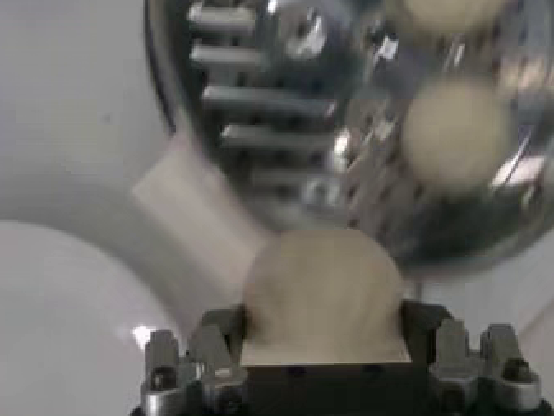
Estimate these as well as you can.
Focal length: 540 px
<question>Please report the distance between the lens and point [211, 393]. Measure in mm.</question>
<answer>150</answer>
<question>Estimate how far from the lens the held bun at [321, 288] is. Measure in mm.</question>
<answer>230</answer>
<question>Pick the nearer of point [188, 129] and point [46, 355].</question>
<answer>point [188, 129]</answer>
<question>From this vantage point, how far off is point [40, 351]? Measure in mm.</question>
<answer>460</answer>
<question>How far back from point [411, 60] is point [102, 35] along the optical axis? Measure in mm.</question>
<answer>95</answer>
